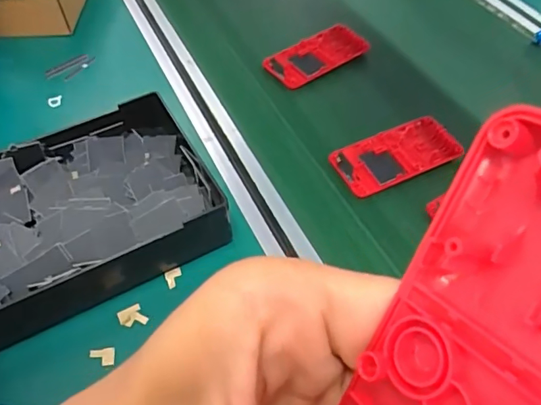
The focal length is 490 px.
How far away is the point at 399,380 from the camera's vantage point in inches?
4.13

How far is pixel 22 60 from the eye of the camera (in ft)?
2.009

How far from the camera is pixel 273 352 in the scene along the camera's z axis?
0.112 metres

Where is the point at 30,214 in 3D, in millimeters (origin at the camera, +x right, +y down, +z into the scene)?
(-193, 9, 397)

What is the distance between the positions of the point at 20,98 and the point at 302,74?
1.061 ft

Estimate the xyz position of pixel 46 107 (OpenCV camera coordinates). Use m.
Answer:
(-0.252, -0.107, 0.554)

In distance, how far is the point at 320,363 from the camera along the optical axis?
0.377 ft

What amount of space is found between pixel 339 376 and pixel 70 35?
640 millimetres

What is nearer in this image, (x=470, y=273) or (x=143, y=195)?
(x=470, y=273)

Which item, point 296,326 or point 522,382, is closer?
point 522,382

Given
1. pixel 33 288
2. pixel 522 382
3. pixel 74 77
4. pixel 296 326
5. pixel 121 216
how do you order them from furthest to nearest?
pixel 74 77
pixel 121 216
pixel 33 288
pixel 296 326
pixel 522 382

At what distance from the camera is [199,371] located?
10.9cm

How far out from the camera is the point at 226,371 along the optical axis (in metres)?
0.109

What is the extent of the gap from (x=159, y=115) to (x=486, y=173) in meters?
0.416

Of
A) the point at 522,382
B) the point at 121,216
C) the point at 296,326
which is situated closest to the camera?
the point at 522,382

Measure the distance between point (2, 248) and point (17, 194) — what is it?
5.1 centimetres

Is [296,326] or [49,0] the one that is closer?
[296,326]

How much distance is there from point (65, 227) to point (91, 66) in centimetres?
28.3

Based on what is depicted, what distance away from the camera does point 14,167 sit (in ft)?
1.430

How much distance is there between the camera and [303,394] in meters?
0.119

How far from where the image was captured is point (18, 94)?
22.35 inches

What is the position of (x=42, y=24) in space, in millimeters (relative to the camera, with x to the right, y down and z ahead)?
(-286, -223, 618)
